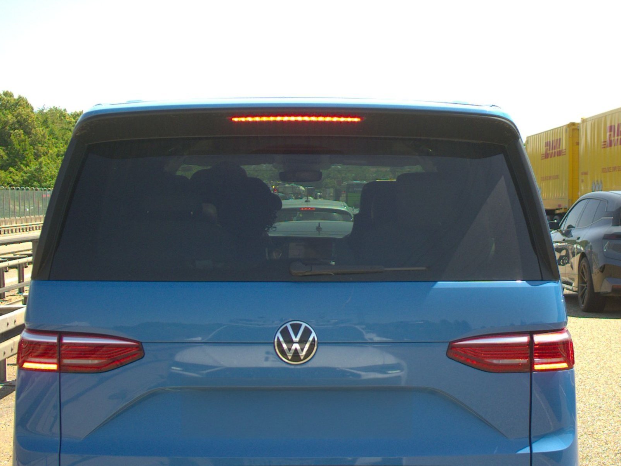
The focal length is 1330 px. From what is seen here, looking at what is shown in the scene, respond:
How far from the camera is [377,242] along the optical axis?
4160mm

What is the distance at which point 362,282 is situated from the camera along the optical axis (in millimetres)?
4040

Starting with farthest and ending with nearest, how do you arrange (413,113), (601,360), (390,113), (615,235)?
1. (615,235)
2. (601,360)
3. (413,113)
4. (390,113)

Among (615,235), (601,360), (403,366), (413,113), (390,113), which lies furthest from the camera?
(615,235)

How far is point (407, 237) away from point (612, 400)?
21.8ft

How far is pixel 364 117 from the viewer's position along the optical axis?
4045 millimetres

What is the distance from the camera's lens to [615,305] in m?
18.0

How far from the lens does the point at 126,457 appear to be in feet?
13.5

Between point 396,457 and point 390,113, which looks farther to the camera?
point 390,113

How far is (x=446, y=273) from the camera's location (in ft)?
13.4

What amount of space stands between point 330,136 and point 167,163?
0.51 metres

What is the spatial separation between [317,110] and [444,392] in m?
1.11

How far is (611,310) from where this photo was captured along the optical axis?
57.3 ft

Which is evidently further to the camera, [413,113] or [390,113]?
[413,113]

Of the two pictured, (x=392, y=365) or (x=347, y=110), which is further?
(x=347, y=110)

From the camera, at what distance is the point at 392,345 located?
4011mm

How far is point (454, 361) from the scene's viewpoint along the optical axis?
156 inches

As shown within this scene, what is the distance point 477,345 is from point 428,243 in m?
0.35

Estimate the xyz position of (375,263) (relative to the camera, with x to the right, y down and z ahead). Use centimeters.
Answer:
(20, 9, 412)

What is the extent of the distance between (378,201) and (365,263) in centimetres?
21

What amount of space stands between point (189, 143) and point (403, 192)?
0.69 meters

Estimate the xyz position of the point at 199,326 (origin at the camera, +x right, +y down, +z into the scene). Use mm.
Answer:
(-336, 280, 4040)

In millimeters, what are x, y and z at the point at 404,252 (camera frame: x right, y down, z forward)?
(289, 58, 4081)
